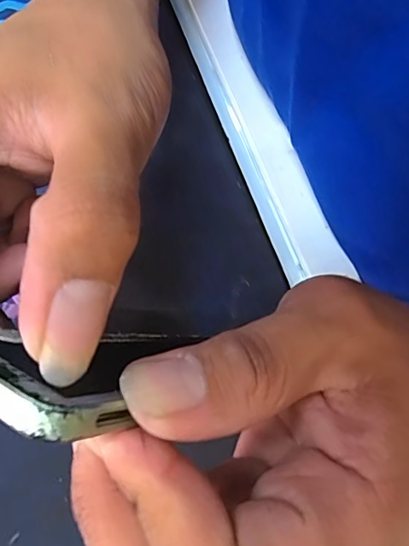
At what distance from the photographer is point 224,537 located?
11.4cm

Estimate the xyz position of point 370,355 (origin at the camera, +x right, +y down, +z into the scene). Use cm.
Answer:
(4.3, 1.9, 14.6)

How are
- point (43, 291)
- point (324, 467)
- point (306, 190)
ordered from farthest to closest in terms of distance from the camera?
1. point (306, 190)
2. point (324, 467)
3. point (43, 291)

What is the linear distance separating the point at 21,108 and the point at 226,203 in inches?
7.00

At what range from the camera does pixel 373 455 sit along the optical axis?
134mm

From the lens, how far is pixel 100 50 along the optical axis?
12.0cm

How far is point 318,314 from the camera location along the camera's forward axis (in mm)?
141

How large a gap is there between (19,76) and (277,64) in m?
0.170

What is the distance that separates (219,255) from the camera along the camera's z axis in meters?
0.284

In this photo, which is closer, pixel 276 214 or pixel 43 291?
pixel 43 291

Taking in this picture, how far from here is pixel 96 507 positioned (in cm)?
12.6

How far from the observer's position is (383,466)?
0.132 meters

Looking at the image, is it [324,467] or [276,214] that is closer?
[324,467]

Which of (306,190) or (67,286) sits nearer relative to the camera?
(67,286)

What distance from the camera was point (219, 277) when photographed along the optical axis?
0.283 meters

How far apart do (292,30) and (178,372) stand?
0.573 feet

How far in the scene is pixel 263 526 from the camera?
11.9 cm

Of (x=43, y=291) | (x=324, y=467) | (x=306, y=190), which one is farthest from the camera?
(x=306, y=190)

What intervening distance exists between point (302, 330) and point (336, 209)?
0.151 metres

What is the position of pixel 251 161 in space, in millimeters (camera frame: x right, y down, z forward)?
(28, -71, 293)

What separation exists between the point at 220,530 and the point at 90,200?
0.240 ft

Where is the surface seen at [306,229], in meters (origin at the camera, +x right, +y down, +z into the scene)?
(0.057, -0.029, 0.290)
